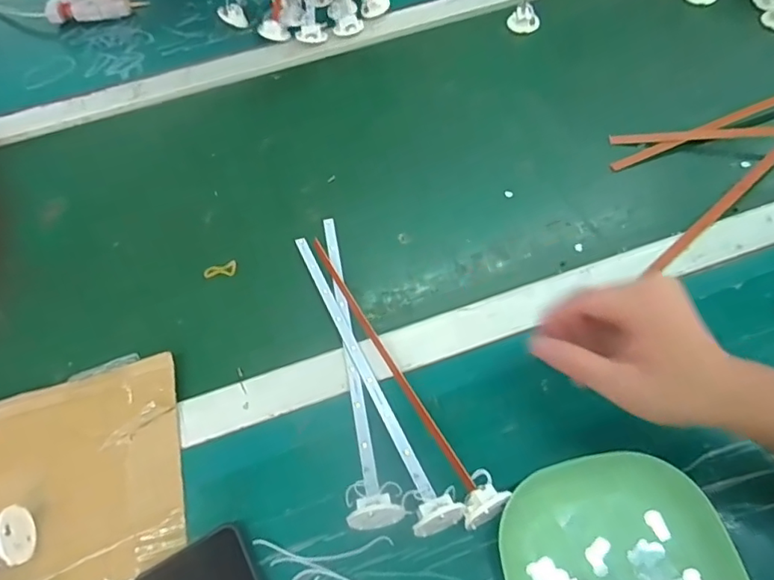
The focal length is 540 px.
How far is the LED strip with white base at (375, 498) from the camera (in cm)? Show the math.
Endpoints: (333, 219), (357, 530)
Actual size ≈ 25.7 cm
Size in pixels = √((357 - 333)² + (530 - 219)²) = 312 px
Depth = focal length · actual size / size in pixels = 540 · 25.7 / 312 = 44.5 cm
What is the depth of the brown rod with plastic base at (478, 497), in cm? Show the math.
Endpoints: (317, 239), (475, 529)
Actual size ≈ 26.4 cm
Size in pixels = √((475 - 317)² + (529 - 239)²) = 330 px
Depth = focal length · actual size / size in pixels = 540 · 26.4 / 330 = 43.2 cm
